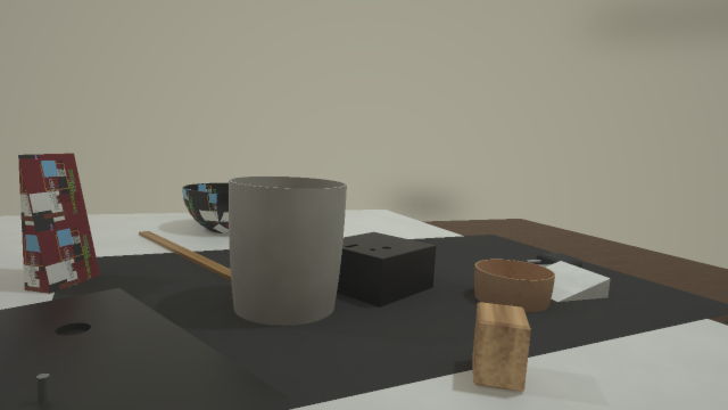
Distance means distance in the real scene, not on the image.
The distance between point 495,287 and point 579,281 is 10.2 centimetres.
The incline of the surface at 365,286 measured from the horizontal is 90 deg.
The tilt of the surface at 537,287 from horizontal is 89 deg.
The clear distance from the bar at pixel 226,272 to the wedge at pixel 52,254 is 8.1 centimetres.
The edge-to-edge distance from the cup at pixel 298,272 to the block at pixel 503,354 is 10.5 centimetres.
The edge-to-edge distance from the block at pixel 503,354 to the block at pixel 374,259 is 9.7 centimetres.
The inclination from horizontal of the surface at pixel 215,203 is 82 deg.
